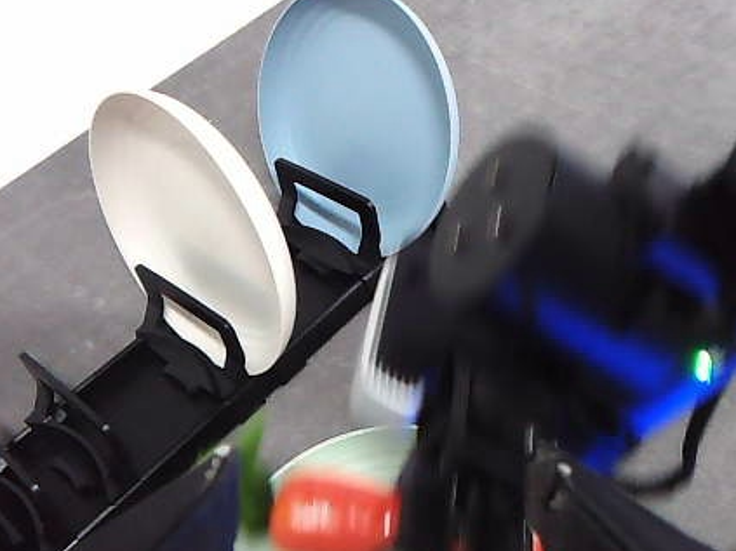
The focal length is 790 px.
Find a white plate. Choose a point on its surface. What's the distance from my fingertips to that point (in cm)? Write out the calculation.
Where the fingertips would meet: pixel (386, 471), depth ≈ 13.3 cm
White plate: pixel (192, 226), depth ≈ 55.3 cm
Ahead = object depth − fingertip depth = 55.3 − 13.3 = 42.0 cm
Right of the fingertips ≈ -13.6 cm
Down from the fingertips ≈ -8.7 cm
Straight-line distance = √(ahead² + right² + down²) = √(42.0² + (-13.6)² + (-8.7)²) = 45.0 cm
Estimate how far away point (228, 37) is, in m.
0.934
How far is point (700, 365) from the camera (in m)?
0.258
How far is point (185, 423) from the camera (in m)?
0.546
